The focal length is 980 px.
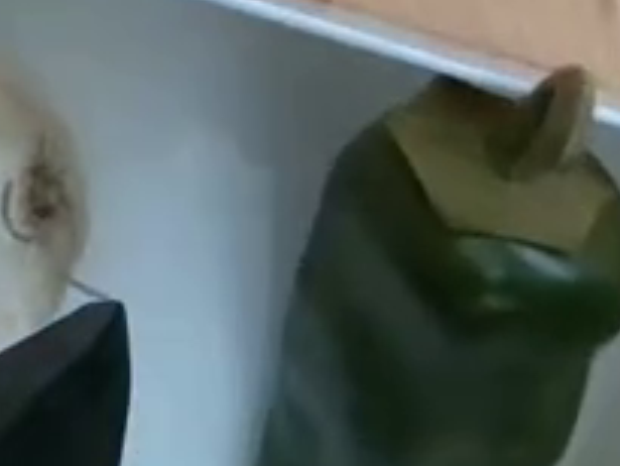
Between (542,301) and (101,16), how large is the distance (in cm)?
9.3

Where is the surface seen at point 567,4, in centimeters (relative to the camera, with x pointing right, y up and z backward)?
(4.4, 3.9, -16.5)

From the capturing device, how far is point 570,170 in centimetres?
10.6

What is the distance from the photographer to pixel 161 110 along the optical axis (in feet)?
0.550

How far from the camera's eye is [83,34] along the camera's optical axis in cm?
16.3

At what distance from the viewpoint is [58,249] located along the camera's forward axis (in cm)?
13.9

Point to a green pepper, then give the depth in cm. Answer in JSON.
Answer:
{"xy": [443, 361], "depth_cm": 11.2}

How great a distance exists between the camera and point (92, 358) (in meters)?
0.091

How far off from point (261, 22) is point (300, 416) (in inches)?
2.54

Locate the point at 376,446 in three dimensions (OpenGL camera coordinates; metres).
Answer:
(0.009, -0.027, -0.129)

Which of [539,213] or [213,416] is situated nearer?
[539,213]

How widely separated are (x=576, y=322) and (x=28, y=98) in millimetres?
102

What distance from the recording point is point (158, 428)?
0.091 meters

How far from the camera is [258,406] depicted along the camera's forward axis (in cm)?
18.8

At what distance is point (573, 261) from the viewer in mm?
103

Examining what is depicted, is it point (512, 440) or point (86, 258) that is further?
point (86, 258)

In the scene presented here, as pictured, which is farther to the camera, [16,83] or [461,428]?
[16,83]
